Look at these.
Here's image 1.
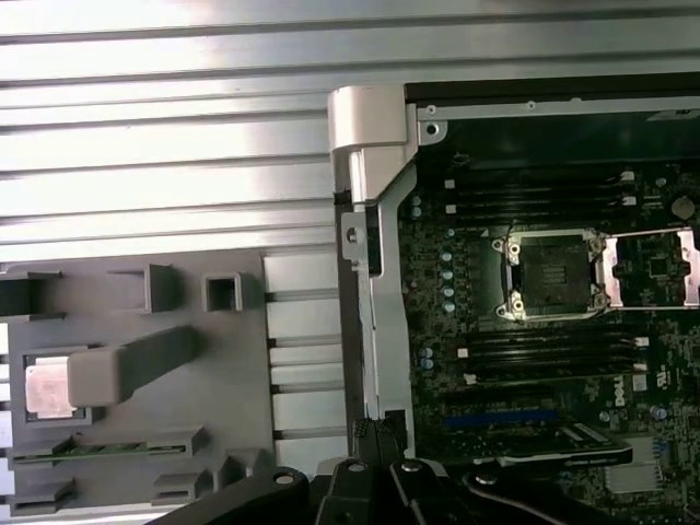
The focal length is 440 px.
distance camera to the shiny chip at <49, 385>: 34.9cm
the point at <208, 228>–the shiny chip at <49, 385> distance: 18.0cm
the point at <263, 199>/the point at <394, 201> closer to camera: the point at <394, 201>
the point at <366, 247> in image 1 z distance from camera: 22.5cm
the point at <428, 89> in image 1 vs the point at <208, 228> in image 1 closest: the point at <428, 89> in image 1
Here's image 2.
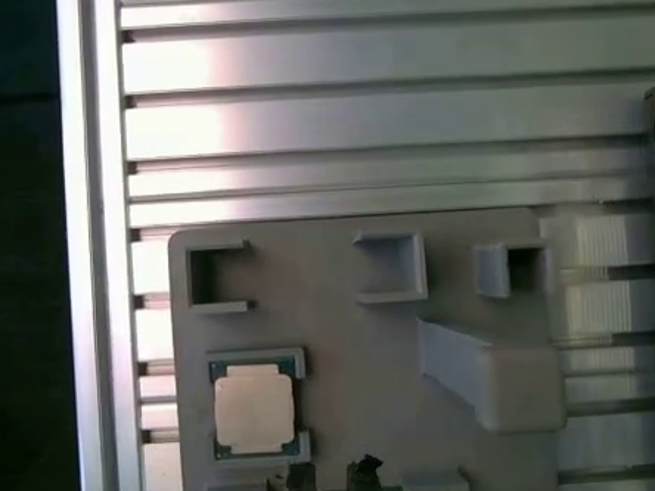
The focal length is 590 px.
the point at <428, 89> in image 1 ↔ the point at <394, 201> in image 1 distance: 5.7cm
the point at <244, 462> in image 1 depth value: 35.4cm
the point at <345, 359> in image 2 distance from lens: 33.9cm
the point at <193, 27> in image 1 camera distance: 38.2cm
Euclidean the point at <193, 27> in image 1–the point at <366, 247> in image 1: 29.6cm
